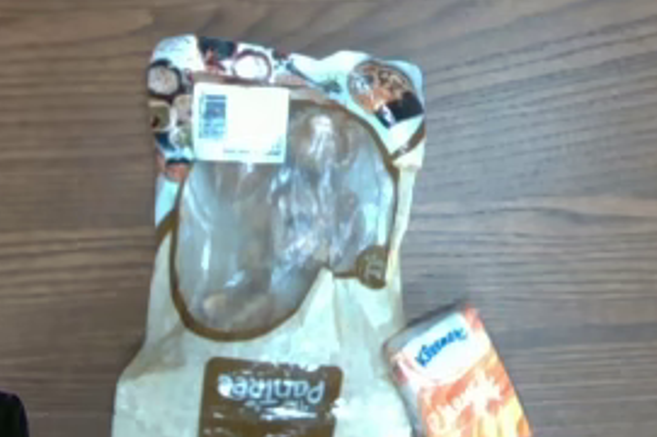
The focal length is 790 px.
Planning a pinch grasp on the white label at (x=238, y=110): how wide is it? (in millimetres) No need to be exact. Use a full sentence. The width of the white label at (x=238, y=110) is 47 mm.
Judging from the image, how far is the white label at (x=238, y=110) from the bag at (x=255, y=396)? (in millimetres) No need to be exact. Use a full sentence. As the crow flies, the white label at (x=238, y=110) to the bag at (x=255, y=396) is 145 mm.
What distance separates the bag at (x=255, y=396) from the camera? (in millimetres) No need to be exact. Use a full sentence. The depth of the bag at (x=255, y=396) is 393 mm.
